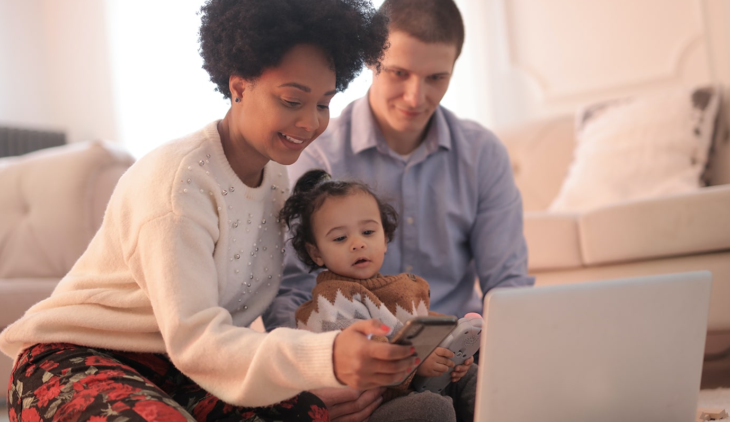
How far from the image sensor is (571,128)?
2.67m

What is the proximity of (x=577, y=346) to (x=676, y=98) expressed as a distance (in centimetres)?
177

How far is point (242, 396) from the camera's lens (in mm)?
901

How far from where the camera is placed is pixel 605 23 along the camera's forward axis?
335 cm

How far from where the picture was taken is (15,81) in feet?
14.5

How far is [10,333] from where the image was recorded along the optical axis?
3.72 feet

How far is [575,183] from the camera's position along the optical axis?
7.97 ft

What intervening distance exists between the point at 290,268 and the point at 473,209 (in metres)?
0.41

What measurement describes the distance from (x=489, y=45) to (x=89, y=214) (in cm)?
215

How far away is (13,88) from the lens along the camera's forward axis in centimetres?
441

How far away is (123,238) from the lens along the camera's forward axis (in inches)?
41.8

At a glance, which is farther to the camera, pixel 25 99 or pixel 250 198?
pixel 25 99

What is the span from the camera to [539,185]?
2.67 meters

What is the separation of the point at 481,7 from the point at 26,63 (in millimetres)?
2673

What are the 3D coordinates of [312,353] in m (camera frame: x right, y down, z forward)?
(-0.06, 0.16, 0.86)

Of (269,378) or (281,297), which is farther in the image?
(281,297)

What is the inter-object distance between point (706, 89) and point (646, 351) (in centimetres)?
172

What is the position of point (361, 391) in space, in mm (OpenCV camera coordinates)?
(-6, 273, 1164)

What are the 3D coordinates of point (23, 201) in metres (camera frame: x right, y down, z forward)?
(-1.03, -0.03, 2.31)

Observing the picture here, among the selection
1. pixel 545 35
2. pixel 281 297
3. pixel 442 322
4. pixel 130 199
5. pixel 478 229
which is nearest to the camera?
pixel 442 322

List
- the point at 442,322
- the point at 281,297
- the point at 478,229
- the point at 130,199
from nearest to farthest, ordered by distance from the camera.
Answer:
the point at 442,322
the point at 130,199
the point at 281,297
the point at 478,229

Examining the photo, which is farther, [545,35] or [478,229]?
[545,35]

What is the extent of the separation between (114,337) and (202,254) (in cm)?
21
